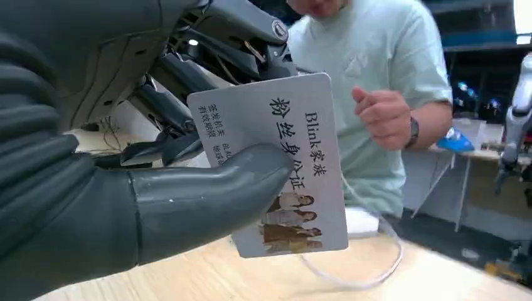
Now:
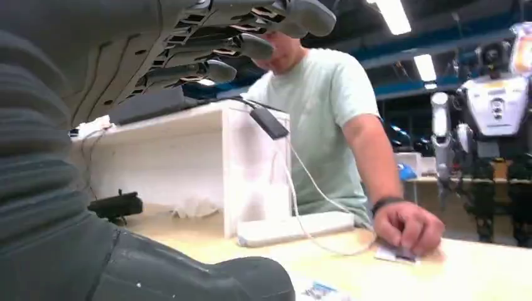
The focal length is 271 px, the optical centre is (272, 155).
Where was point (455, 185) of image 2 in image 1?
[521, 168]
